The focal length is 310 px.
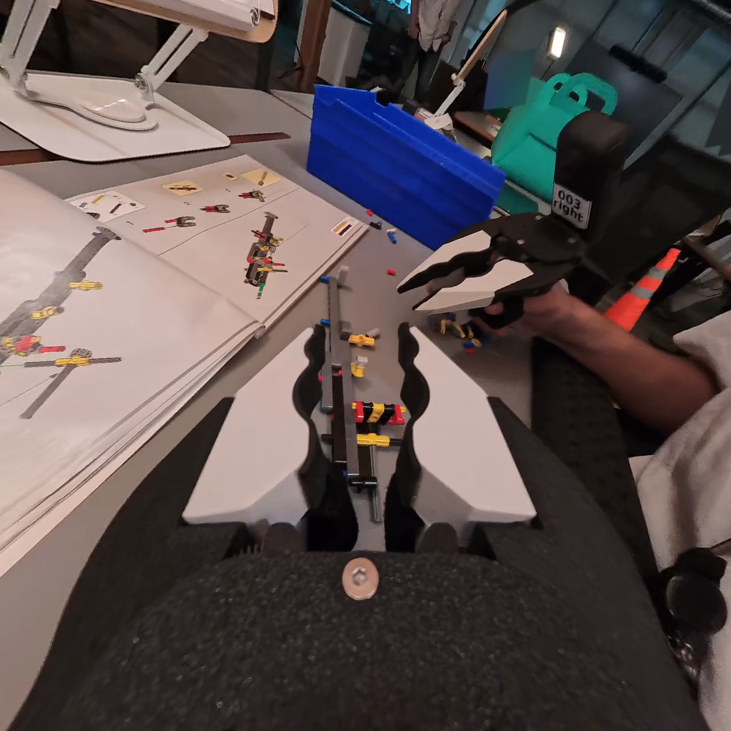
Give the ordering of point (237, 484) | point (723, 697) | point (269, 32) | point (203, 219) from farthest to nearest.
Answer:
1. point (269, 32)
2. point (203, 219)
3. point (723, 697)
4. point (237, 484)

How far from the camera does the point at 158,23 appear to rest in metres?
1.66

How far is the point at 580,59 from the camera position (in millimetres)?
4514

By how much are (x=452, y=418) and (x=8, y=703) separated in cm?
17.6

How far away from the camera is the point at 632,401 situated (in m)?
0.36

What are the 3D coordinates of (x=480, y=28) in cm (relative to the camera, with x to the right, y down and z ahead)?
(172.3, -503.7, 458.7)

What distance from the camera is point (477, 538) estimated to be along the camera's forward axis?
0.206 feet

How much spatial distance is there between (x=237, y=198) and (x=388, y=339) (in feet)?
0.78

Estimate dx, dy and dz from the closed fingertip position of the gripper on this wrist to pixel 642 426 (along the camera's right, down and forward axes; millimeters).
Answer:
(364, 95, 251)

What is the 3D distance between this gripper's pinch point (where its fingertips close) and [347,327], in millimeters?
112

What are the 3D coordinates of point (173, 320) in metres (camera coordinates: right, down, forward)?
(-0.130, -0.031, 0.206)

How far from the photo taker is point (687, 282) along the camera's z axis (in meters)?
3.30

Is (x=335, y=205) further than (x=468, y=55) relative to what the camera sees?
No

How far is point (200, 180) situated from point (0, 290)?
0.759ft

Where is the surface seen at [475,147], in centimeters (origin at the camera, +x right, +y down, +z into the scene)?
(48.8, -96.9, 136.3)

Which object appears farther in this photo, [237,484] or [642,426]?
[642,426]

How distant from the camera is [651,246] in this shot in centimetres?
93.9

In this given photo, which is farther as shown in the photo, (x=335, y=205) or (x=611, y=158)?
(x=335, y=205)

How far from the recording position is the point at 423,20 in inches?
122.67

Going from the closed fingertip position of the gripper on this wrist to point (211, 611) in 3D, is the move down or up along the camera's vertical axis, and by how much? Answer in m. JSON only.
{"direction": "down", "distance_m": 0.051}

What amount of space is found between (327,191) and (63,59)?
4.312 feet

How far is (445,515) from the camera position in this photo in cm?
6.7

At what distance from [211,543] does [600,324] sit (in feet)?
1.32

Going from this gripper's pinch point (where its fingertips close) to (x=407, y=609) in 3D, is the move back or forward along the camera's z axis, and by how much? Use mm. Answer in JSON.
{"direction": "back", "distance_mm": 106}

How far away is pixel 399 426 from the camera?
0.24 meters

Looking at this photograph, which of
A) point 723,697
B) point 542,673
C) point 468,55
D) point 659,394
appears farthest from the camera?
point 468,55

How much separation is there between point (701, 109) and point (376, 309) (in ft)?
23.76
